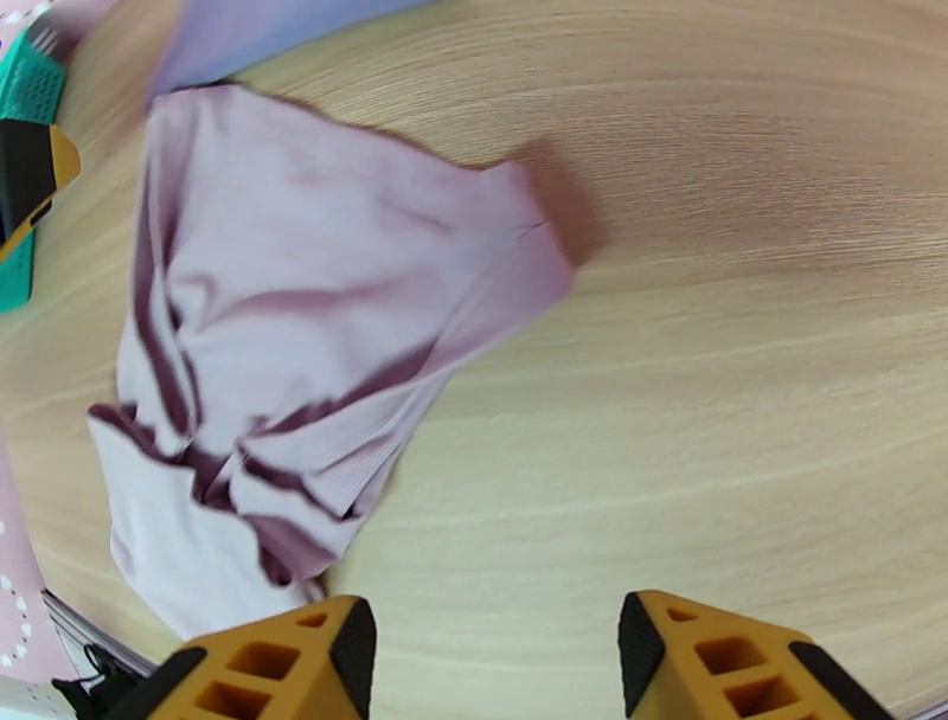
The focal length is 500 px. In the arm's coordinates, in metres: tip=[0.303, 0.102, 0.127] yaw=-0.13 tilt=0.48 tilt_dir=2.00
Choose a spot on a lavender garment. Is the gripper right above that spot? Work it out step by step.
Lavender garment: at (222, 36)
Going straight down, the gripper lands at: (573, 469)
Error right in the image ≈ -0.183 m
Error up in the image ≈ 0.237 m
Image right, in the arm's axes = (cos(yaw), sin(yaw)) = (cos(-0.13), sin(-0.13)) = (0.992, -0.130)
Image up, in the arm's axes = (-sin(yaw), cos(yaw)) = (0.130, 0.992)
Move = error right × image right + error up × image up = -0.183 × (0.992, -0.130) + 0.237 × (0.130, 0.992) = (-0.151, 0.259) m
New position = tip + move = (0.303, 0.102) + (-0.151, 0.259) = (0.152, 0.361) m
Length of the move = √((-0.151)² + 0.259²) = 0.300 m
Lined up (within 0.02 m)? 0.300 ≥ 0.02, so no
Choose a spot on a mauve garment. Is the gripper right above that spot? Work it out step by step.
Mauve garment: at (324, 268)
Going straight down, the gripper lands at: (573, 469)
Error right in the image ≈ -0.117 m
Error up in the image ≈ 0.090 m
Image right, in the arm's axes = (cos(yaw), sin(yaw)) = (cos(-0.13), sin(-0.13)) = (0.992, -0.130)
Image up, in the arm's axes = (-sin(yaw), cos(yaw)) = (0.130, 0.992)
Move = error right × image right + error up × image up = -0.117 × (0.992, -0.130) + 0.090 × (0.130, 0.992) = (-0.104, 0.104) m
New position = tip + move = (0.303, 0.102) + (-0.104, 0.104) = (0.199, 0.206) m
Length of the move = √((-0.104)² + 0.104²) = 0.147 m
Lined up (within 0.02 m)? 0.147 ≥ 0.02, so no
